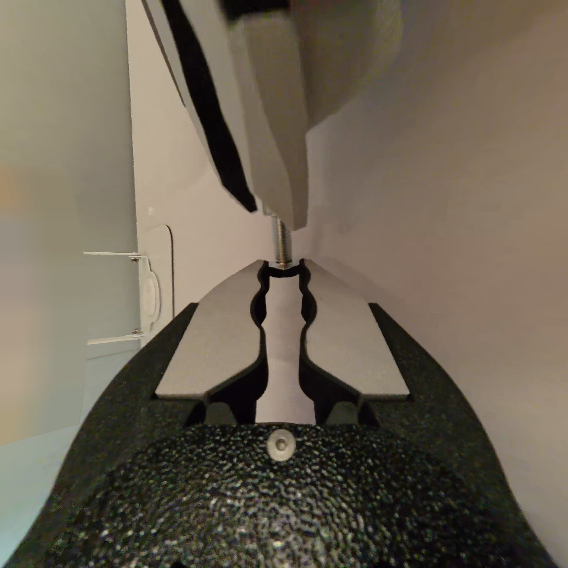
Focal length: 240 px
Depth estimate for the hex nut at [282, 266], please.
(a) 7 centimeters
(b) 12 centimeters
(b)
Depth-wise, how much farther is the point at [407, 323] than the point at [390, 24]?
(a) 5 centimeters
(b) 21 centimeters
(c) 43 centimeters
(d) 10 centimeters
(a)
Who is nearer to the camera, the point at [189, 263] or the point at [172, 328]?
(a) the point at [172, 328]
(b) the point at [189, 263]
(a)
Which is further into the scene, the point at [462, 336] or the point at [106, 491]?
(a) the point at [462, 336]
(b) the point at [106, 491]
(a)
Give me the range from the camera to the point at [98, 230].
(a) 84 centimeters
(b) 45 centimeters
(b)
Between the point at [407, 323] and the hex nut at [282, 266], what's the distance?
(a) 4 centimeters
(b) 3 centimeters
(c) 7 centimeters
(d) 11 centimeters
(c)
